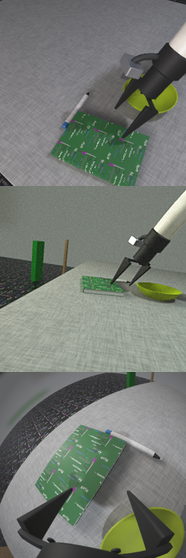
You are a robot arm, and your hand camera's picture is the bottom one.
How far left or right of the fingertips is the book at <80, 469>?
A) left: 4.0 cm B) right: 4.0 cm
A

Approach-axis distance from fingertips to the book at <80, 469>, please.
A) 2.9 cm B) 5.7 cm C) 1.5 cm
A

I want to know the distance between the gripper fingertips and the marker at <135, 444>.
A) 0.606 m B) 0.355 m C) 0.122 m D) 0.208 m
C

